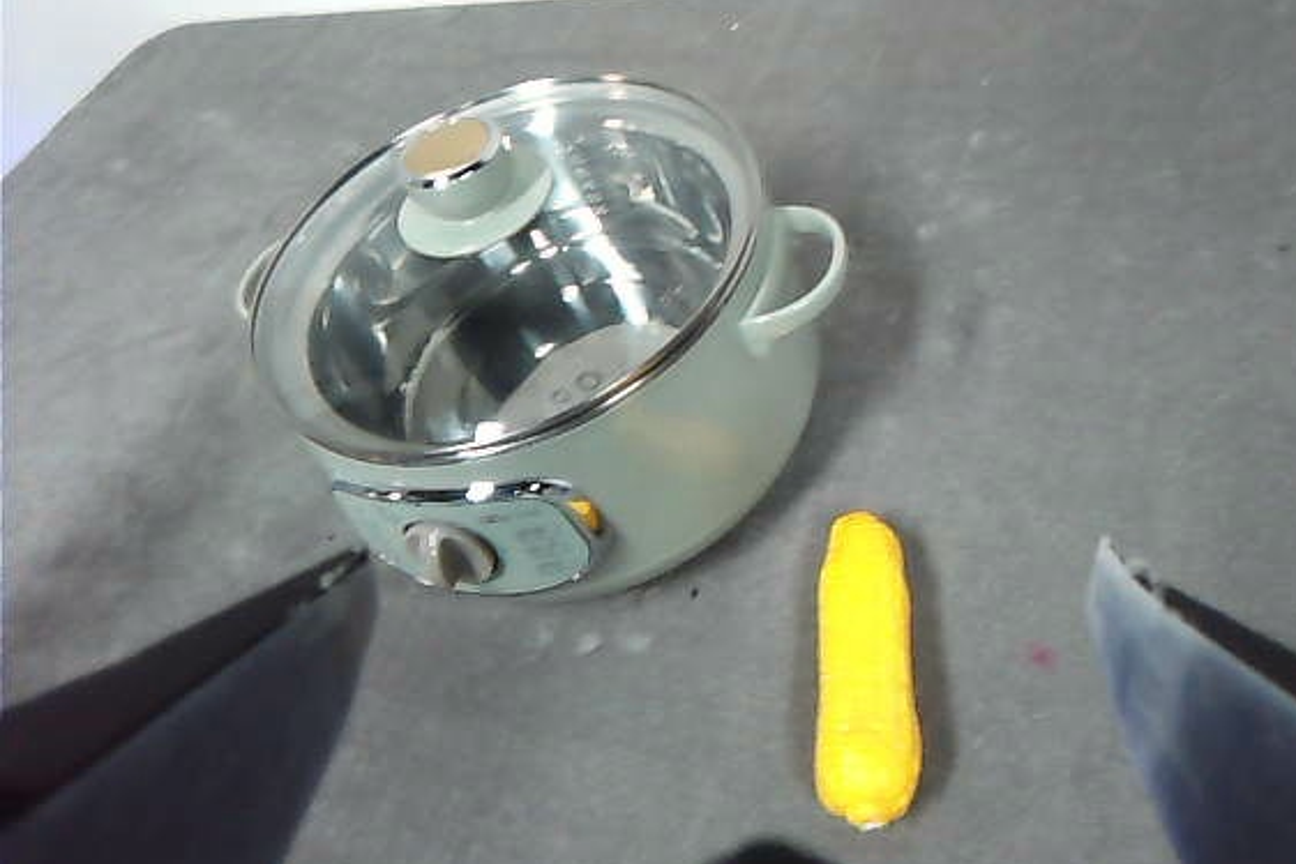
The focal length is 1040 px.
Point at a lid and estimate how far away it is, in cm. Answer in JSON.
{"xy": [411, 328], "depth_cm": 52.8}
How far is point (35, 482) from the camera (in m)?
0.651
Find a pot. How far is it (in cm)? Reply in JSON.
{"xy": [536, 344], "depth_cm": 57.2}
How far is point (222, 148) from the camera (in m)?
0.858
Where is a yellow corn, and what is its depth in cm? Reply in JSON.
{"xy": [868, 738], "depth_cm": 39.0}
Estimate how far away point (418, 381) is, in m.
0.524
